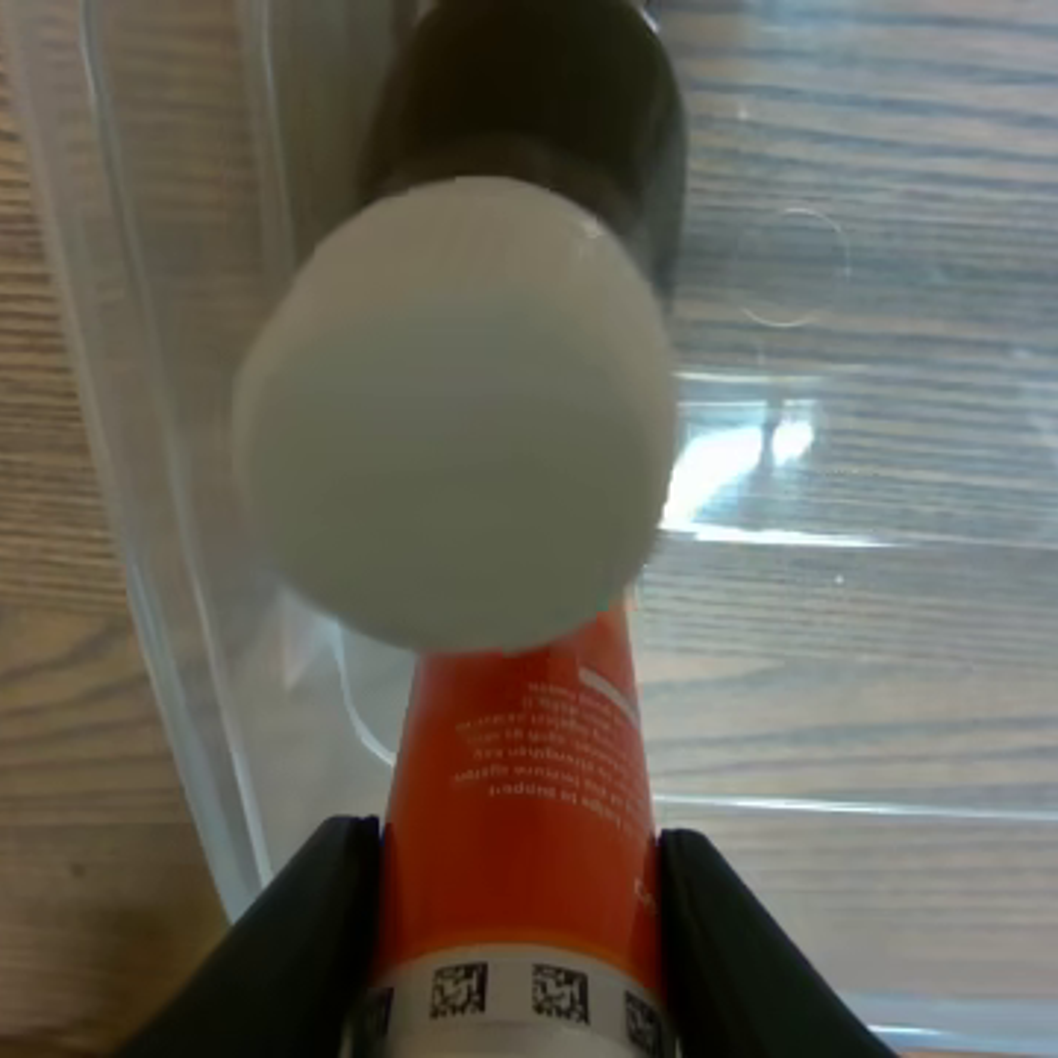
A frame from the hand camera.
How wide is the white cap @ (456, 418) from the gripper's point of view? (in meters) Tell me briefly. The span of the white cap @ (456, 418) from edge to edge is 0.026 meters.
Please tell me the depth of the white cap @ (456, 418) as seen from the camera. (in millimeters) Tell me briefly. In camera coordinates, the white cap @ (456, 418) has a depth of 55 millimeters.
